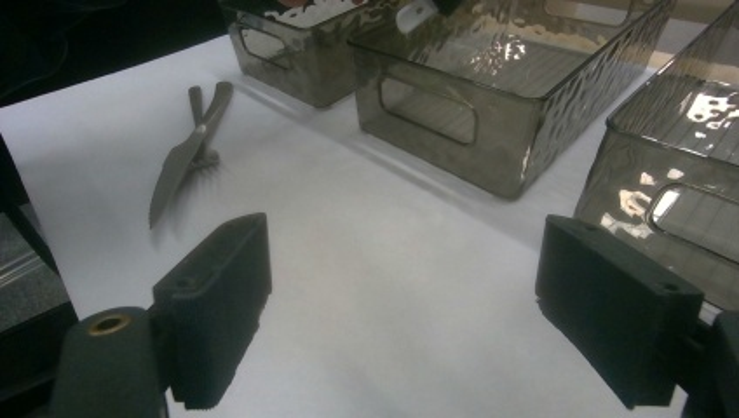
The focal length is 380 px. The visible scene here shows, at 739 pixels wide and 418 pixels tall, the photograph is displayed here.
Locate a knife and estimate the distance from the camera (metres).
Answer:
(180, 169), 0.297 metres

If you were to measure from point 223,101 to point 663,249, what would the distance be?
37.5 cm

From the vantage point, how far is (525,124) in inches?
8.35

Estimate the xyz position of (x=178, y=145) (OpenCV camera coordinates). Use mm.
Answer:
(-169, -57, 336)

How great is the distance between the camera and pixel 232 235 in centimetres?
8.3

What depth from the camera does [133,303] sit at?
0.716 feet

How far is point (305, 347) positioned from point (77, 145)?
1.025 ft

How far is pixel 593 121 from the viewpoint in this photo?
1.017 feet

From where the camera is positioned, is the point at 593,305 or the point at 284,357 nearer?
the point at 593,305

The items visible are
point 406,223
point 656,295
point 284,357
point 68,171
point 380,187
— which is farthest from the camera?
point 68,171

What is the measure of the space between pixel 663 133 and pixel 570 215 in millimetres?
125

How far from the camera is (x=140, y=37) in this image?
594 mm

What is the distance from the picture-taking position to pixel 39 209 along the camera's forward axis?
287 mm

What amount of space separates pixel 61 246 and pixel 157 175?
0.271ft

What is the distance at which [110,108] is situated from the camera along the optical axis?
0.39 meters

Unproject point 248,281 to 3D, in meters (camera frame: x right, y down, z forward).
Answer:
(-0.027, 0.016, 0.083)

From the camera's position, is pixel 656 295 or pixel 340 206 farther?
pixel 340 206

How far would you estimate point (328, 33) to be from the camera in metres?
0.32
